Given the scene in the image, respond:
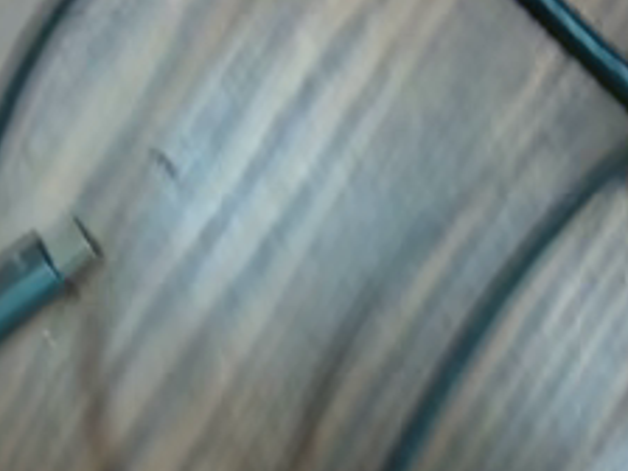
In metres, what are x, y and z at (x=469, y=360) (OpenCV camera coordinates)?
(0.026, 0.022, 0.158)

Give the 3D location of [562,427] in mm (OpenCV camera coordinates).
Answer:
(42, 33, 157)

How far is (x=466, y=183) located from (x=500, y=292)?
0.02 m

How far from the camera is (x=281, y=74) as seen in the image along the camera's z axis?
0.16 meters

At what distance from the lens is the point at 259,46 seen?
0.16 meters

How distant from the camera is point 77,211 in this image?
0.16 meters

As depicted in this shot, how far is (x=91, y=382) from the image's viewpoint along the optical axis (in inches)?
6.18

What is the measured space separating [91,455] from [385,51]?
87 mm

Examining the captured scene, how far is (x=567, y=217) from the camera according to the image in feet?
0.53

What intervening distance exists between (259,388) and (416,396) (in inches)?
1.07

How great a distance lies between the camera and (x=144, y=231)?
16.0 centimetres

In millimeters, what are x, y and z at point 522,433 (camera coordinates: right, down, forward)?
(35, 34, 157)

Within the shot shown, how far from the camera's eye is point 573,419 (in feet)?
0.52

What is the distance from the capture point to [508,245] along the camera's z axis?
0.16 metres

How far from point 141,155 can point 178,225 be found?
1.4cm

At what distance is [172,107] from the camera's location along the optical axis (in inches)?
6.40
